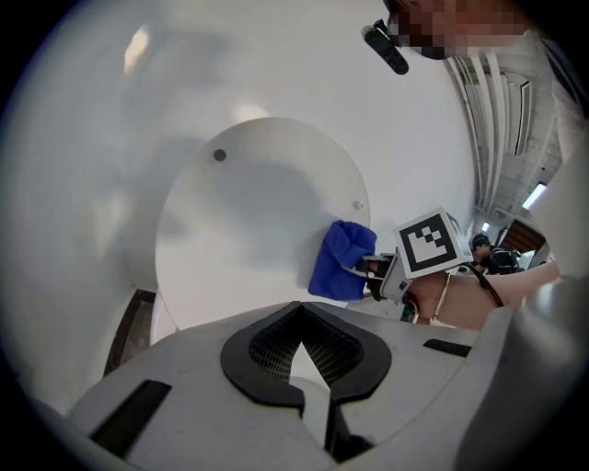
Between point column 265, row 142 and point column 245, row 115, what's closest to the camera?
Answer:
point column 265, row 142
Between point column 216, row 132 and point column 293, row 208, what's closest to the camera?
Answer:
point column 293, row 208
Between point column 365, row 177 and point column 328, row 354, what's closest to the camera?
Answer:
point column 328, row 354
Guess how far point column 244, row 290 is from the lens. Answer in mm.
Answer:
244
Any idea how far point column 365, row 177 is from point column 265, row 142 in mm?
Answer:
592
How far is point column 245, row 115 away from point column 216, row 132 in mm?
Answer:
107
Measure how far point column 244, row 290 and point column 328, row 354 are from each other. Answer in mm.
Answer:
213
